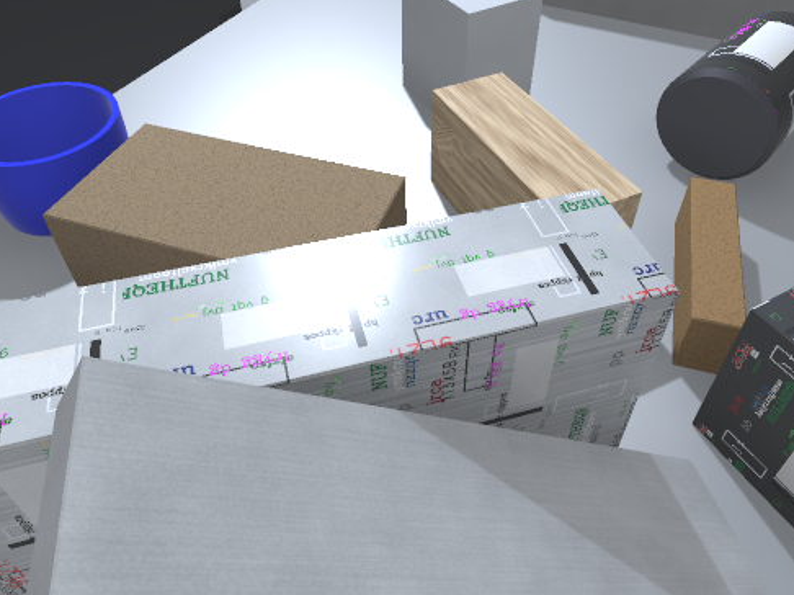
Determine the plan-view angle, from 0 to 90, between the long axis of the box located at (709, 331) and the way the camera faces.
about 18°
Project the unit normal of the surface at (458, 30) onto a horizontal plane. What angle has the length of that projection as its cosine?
about 0°
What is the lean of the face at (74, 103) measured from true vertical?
about 1°
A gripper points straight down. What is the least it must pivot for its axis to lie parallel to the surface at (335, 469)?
about 56°
